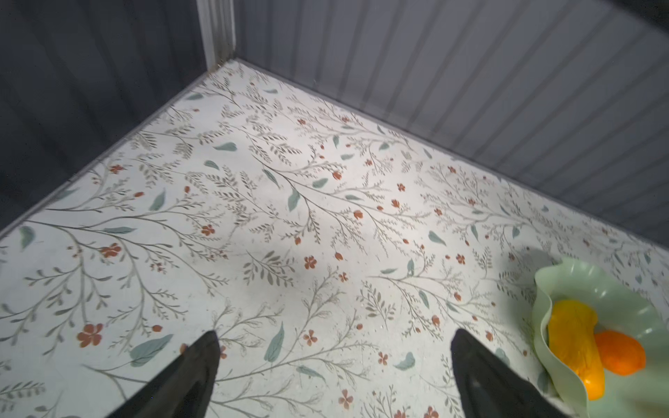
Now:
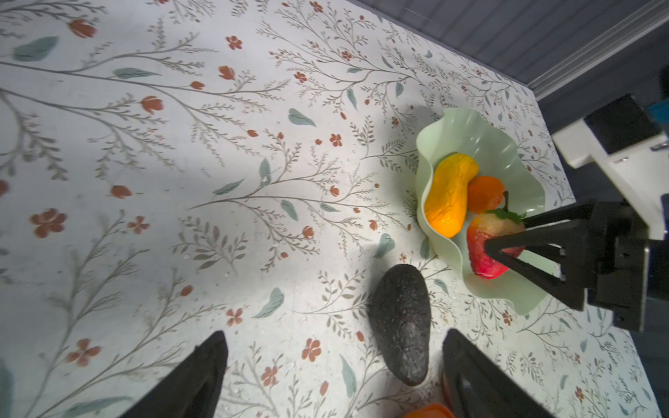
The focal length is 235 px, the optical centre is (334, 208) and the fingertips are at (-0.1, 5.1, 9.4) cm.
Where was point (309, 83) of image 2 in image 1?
[444, 217]
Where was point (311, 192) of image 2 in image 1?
[440, 291]
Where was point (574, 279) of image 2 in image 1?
out of view
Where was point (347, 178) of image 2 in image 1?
[468, 290]
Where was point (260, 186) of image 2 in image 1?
[407, 276]
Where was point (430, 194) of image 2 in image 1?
[550, 329]
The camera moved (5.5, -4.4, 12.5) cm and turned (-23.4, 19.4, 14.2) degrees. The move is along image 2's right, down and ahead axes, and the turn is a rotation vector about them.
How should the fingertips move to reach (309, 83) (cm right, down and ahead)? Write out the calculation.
In image 1: (444, 217)
Lens distortion: small
Without the rotation = (444, 217) rotated by (23.4, -19.4, -14.2) degrees = (349, 103)
Shift in x = 349 − 309 = 40 px
Pixels from centre = 349 − 334 = 15 px
Depth = (focal length × move right − pixels from centre × move ahead) / shift = (235 × 5.5 − 15 × 12.5) / 40 = (1292.5 − 187.5) / 40 = 1105 / 40 = 27.6 cm
Right of the camera ≈ -3.0 cm
Down from the camera ≈ -13.7 cm
From the fingertips = (right, down, depth) − fingertips = (-3.0, -13.7, 27.6) − (-0.1, 5.1, 9.4) = (-2.9, -18.8, 18.2) cm
Between the fingers? no
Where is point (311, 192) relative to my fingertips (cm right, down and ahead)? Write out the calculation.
In image 1: (440, 291)
Lens distortion: small
Without the rotation = (440, 291) rotated by (23.4, -19.4, -14.2) degrees = (355, 174)
Shift in x = 355 − 311 = 44 px
Pixels from centre = 355 − 334 = 21 px
Depth = (focal length × move right − pixels from centre × move ahead) / shift = (235 × 5.5 − 21 × 12.5) / 44 = (1292.5 − 262.5) / 44 = 1030 / 44 = 23.4 cm
Right of the camera = (x − centre x) × depth / focal length = (311 − 334) × 23.4 / 235 = -2.3 cm
Down from the camera = (y − centre y) × depth / focal length = (192 − 208) × 23.4 / 235 = -1.6 cm
From the fingertips = (right, down, depth) − fingertips = (-2.3, -1.6, 23.4) − (-0.1, 5.1, 9.4) = (-2.2, -6.7, 14.0) cm
Between the fingers? no
